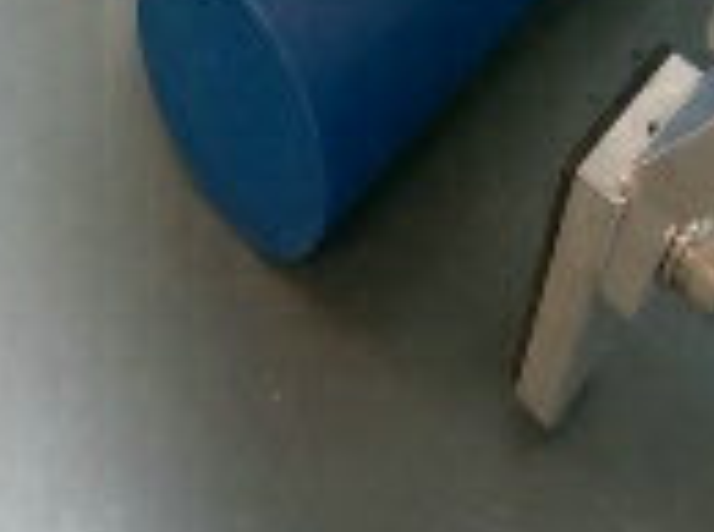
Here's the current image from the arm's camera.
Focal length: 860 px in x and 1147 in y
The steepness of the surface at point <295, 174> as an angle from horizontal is 90 deg.
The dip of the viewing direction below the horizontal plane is 51 deg.
